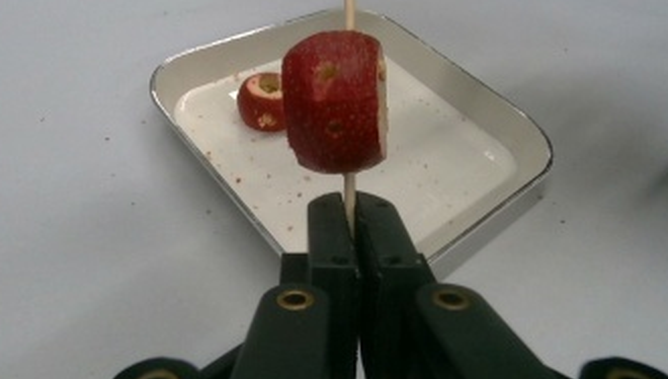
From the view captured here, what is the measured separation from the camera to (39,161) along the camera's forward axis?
177mm

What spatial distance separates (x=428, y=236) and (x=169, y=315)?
0.107 meters

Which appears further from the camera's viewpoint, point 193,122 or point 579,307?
point 193,122

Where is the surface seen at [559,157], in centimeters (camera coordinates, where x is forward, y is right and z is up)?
(24.2, 11.9, 1.7)

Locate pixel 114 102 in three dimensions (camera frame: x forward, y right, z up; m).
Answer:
(0.207, -0.107, 0.042)

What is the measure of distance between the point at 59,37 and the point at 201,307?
0.593 feet

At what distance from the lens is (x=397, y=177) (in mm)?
205

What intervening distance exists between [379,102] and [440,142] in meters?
0.153

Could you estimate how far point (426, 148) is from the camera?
22.2 cm

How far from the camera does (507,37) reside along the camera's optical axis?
31.8cm

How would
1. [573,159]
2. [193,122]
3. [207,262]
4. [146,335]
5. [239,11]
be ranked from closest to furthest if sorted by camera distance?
[146,335], [207,262], [193,122], [573,159], [239,11]

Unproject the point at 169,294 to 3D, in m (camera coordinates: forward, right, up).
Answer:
(0.151, -0.059, -0.037)

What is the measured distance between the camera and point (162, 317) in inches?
5.73

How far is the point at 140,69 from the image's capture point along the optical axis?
225mm

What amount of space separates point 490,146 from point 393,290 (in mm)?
181

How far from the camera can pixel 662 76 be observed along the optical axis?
31.9 cm

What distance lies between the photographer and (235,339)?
0.145 meters

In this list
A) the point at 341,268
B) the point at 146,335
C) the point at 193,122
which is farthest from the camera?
the point at 193,122

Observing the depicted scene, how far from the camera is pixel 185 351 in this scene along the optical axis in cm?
13.9

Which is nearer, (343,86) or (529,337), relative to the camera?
(343,86)

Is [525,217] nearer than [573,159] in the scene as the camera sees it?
Yes

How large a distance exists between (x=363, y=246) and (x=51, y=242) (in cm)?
13.4
